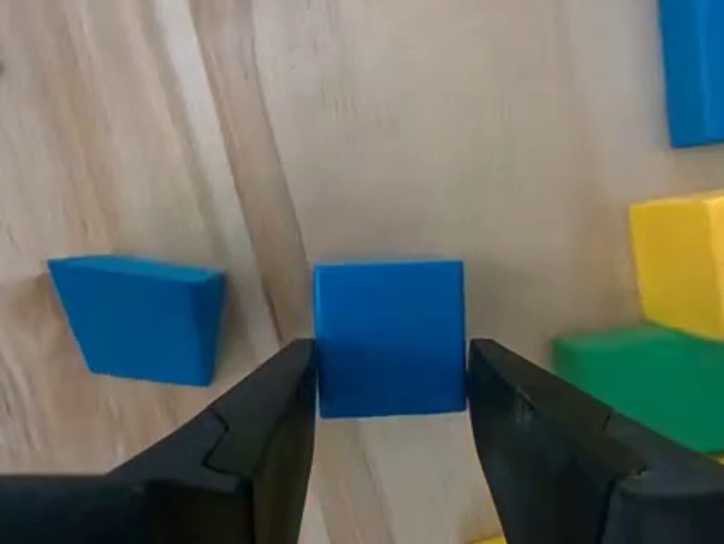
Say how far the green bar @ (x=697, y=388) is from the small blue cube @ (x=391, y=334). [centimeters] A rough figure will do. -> 7
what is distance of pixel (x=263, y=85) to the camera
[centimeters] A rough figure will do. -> 13
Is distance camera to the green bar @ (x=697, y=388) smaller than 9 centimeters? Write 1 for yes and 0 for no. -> 0
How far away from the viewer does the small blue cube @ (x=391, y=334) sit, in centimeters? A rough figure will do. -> 11
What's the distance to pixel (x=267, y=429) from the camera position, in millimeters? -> 68
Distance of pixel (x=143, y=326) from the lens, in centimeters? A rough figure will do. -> 12
